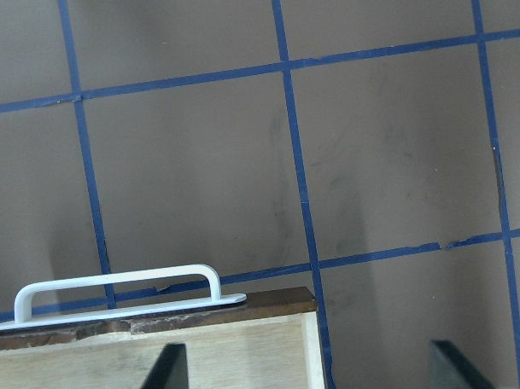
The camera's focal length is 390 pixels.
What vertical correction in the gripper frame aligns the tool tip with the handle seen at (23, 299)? 3.3 cm down
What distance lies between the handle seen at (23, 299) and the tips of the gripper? 27.0 cm
